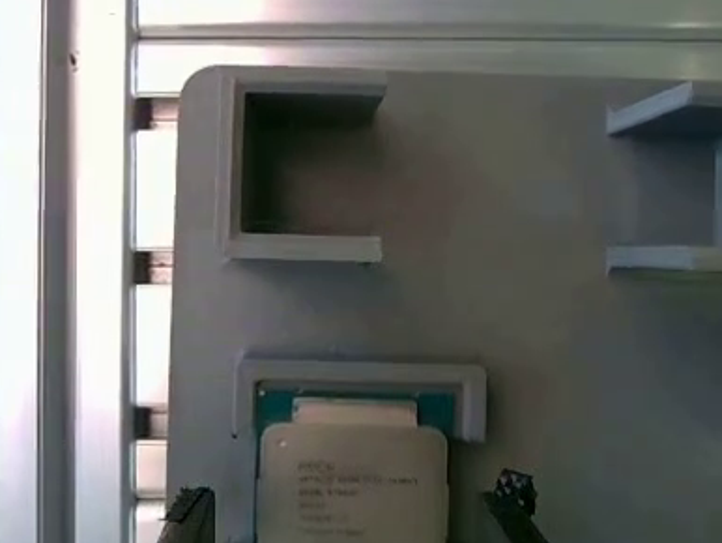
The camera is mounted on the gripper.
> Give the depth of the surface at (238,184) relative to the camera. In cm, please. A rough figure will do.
Depth: 15 centimeters.
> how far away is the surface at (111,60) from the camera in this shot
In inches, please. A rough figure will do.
About 7 inches.
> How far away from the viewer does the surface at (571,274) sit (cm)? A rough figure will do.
About 19 centimeters.
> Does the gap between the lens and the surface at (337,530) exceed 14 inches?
No
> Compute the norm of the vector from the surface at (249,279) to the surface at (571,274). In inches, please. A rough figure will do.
Close to 3 inches.
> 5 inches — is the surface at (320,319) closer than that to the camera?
No
